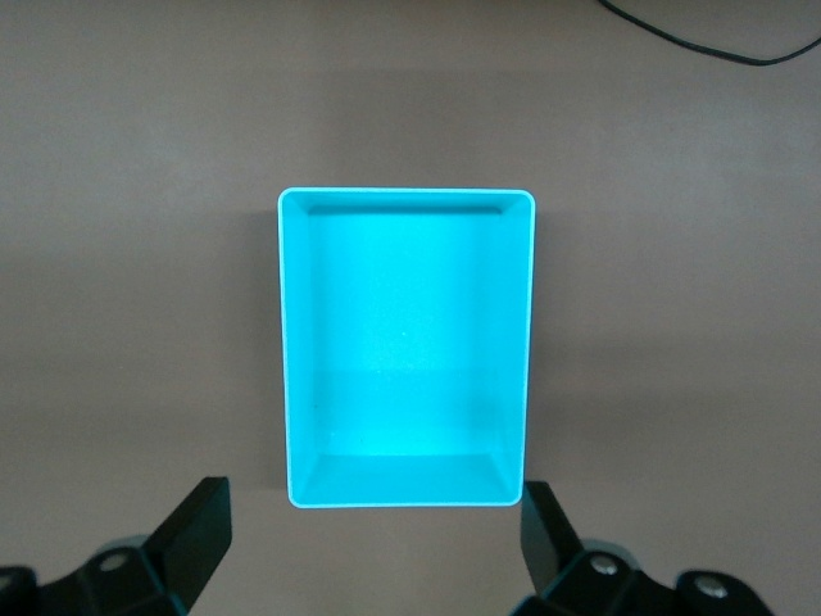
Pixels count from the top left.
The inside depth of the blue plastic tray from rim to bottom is 0.11 m.
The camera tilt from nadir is 8°.
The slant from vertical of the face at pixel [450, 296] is 90°.
